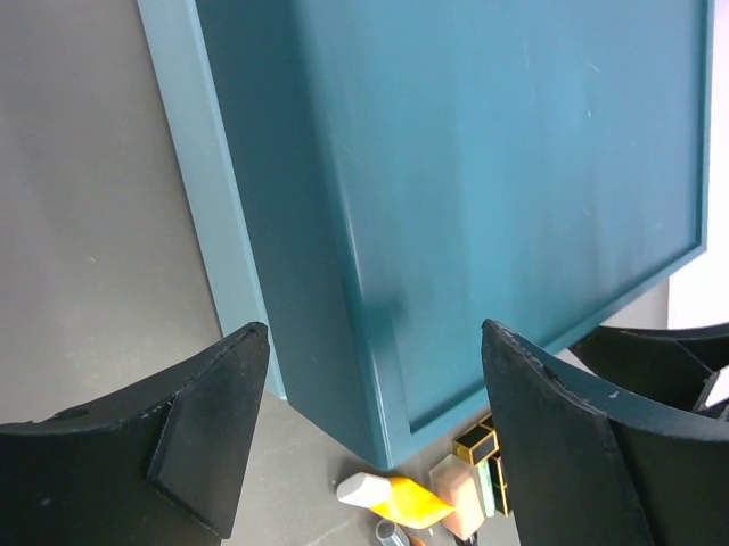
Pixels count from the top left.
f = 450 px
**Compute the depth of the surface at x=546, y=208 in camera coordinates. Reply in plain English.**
Depth: 0.213m.

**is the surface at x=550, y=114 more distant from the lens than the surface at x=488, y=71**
yes

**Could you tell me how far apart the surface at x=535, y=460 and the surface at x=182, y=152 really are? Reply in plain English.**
Just about 0.231m.

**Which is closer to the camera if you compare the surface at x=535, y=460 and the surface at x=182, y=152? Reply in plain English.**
Closer: the surface at x=535, y=460

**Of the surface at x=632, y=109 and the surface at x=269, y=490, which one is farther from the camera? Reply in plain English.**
The surface at x=269, y=490 is more distant.

